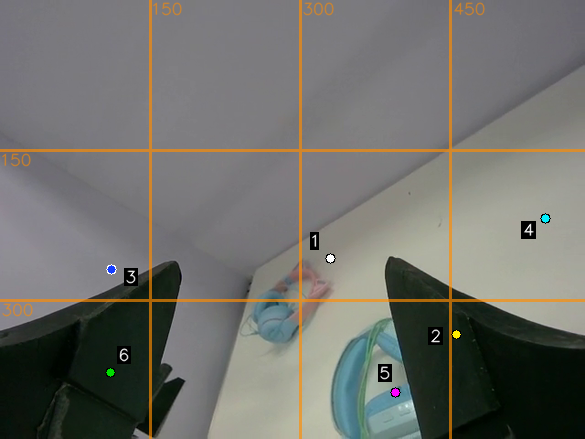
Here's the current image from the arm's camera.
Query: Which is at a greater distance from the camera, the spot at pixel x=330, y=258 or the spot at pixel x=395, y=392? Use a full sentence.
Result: As for the spot at pixel x=330, y=258 and the spot at pixel x=395, y=392, the farther away is the spot at pixel x=330, y=258.
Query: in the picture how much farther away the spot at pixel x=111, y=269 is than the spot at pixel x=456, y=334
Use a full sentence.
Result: The additional distance from the camera to the spot at pixel x=111, y=269, beyond the spot at pixel x=456, y=334, is 853mm.
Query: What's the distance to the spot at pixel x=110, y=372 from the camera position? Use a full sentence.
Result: The range from the camera to the spot at pixel x=110, y=372 is 94mm.
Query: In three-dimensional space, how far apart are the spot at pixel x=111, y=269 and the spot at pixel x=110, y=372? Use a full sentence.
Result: Taking depth into account, the spot at pixel x=111, y=269 and the spot at pixel x=110, y=372 are 952mm apart.
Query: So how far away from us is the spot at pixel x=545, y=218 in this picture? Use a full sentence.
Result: From where the picture was taken, the spot at pixel x=545, y=218 is about 496mm away.
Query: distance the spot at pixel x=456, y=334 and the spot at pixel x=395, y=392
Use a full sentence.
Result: The actual distance between the spot at pixel x=456, y=334 and the spot at pixel x=395, y=392 is close to 369mm.
